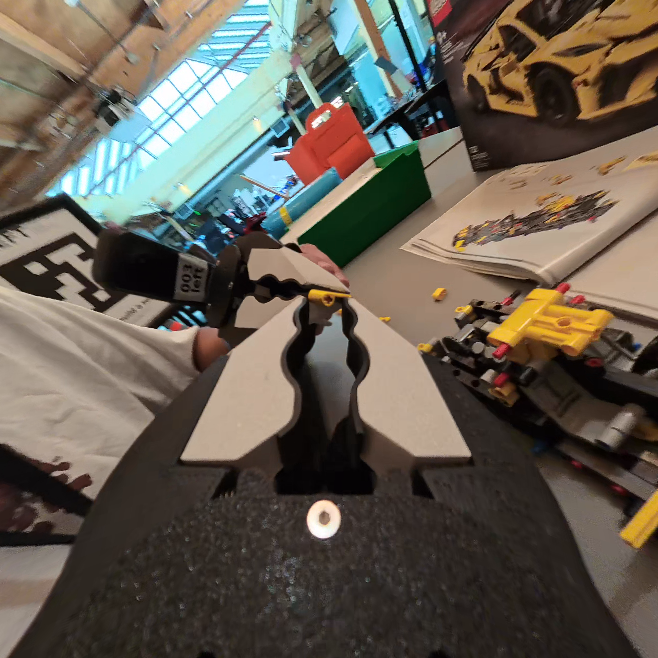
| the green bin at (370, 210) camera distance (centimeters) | 51.9 |
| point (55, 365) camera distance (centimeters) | 28.9 |
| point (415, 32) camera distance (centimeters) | 458.4 |
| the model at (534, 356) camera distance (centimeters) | 14.5 |
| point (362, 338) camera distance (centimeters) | 10.2 |
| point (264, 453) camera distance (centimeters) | 6.6 |
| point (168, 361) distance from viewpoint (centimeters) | 41.0 |
